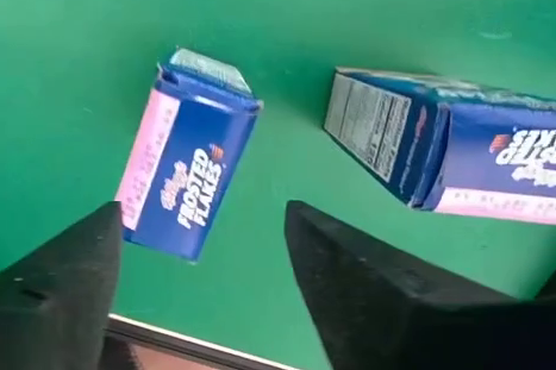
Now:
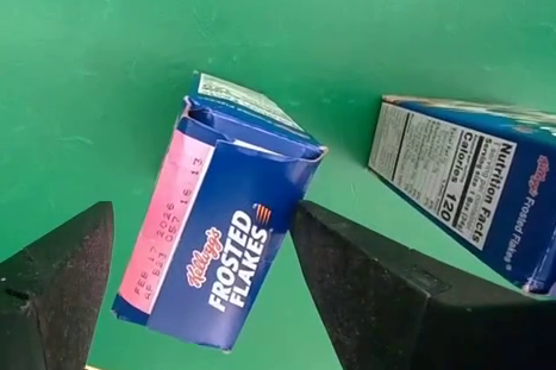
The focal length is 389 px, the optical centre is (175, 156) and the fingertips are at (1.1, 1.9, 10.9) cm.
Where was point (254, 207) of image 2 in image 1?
[210, 147]
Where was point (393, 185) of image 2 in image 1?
[339, 141]
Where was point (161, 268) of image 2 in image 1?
[142, 194]
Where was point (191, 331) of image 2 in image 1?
[165, 245]
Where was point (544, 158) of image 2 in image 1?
[424, 109]
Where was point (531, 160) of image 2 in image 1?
[418, 111]
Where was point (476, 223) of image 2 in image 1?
[387, 162]
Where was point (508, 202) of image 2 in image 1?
[404, 143]
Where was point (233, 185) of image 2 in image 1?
[195, 130]
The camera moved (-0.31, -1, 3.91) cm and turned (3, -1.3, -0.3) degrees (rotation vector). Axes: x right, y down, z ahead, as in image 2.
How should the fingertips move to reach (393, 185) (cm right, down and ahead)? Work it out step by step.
Match in image 1: (339, 141)
Lens distortion: small
With the camera's turn undone = (339, 141) rotated by (-3, 1.3, 0.3) degrees = (349, 162)
Disparity in x = 349 − 393 = -44 px
Pixels from centre = 349 − 175 = 174 px
Depth = (focal length × move right − pixels from centre × move ahead) ÷ disparity = (389 × (-0.31) − 174 × 3.91) ÷ (-44) = (-120.59 − 680.34) ÷ (-44) = -800.93 ÷ (-44) = 18.2 cm
Right of the camera = (x − centre x) × depth ÷ focal length = (393 − 175) × 18.2 ÷ 389 = 10.2 cm
Down from the camera = (y − centre y) × depth ÷ focal length = (185 − 156) × 18.2 ÷ 389 = 1.4 cm
From the fingertips = (right, down, depth) − fingertips = (10.2, 1.4, 18.2) − (1.1, 1.9, 10.9) = (9.1, -0.5, 7.3) cm
If I closed now, would that point be between the fingertips? no
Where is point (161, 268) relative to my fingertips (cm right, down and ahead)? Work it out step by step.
Match in image 1: (142, 194)
Lens distortion: small
With the camera's turn undone = (142, 194) rotated by (-3, 1.3, 0.3) degrees = (150, 214)
Disparity in y = 214 − 268 = -54 px
Pixels from centre = 214 − 156 = 58 px
Depth = (focal length × move down − pixels from centre × move ahead) ÷ disparity = (389 × (-1) − 58 × 3.91) ÷ (-54) = (-389 − 226.78) ÷ (-54) = -615.78 ÷ (-54) = 11.4 cm
Right of the camera = (x − centre x) × depth ÷ focal length = (161 − 175) × 11.4 ÷ 389 = -0.4 cm
Down from the camera = (y − centre y) × depth ÷ focal length = (268 − 156) × 11.4 ÷ 389 = 3.3 cm
From the fingertips = (right, down, depth) − fingertips = (-0.4, 3.3, 11.4) − (1.1, 1.9, 10.9) = (-1.5, 1.4, 0.5) cm
If I closed now, would that point be between the fingertips? maybe
